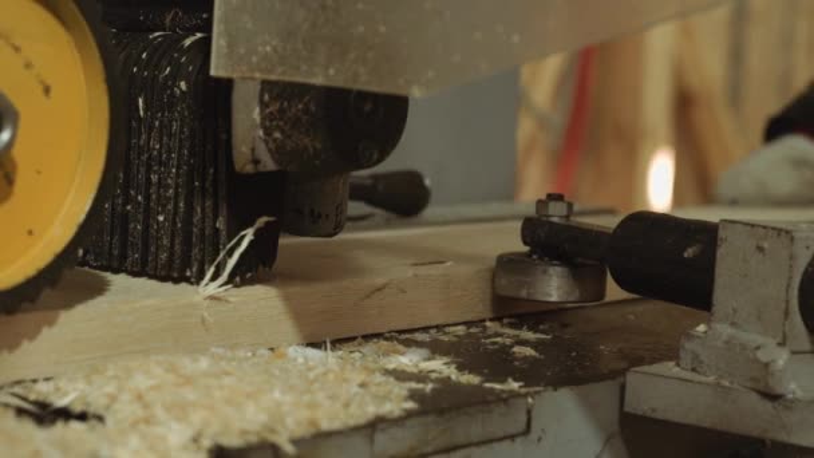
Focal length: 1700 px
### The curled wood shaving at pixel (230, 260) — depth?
Approximately 29 inches.

